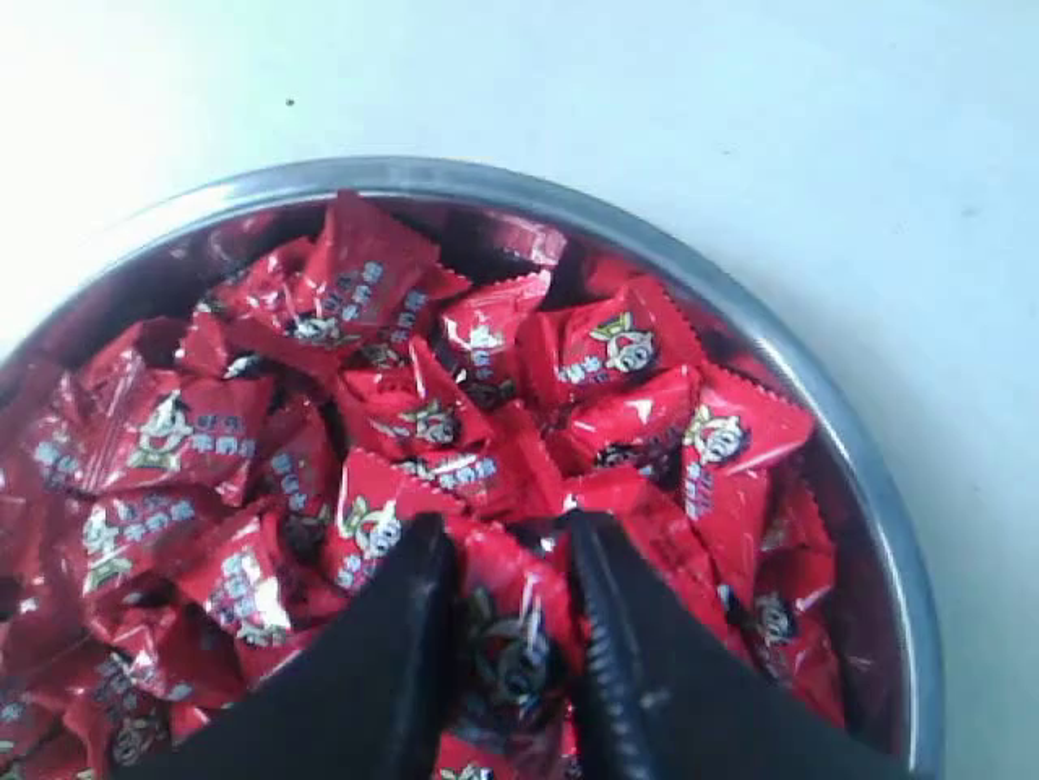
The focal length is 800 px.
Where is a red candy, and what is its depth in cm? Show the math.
Pixel: (481, 324)
Opposite edges: (490, 285), (518, 379)
Span in the image = √((518 - 490)² + (379 - 285)²) = 98 px
Real span ≈ 2.4 cm
Depth = focal length · real span / span in the image = 800 · 2.4 / 98 = 19.6 cm
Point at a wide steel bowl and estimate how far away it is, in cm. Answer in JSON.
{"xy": [882, 621], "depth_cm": 17.2}
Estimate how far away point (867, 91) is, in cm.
20.2
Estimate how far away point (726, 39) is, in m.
0.204
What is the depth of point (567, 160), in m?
0.206
